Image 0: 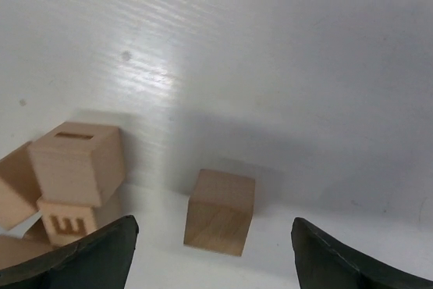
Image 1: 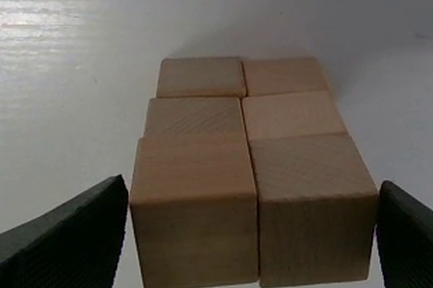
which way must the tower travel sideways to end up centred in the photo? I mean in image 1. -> Left
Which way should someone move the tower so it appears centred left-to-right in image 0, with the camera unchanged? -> Right
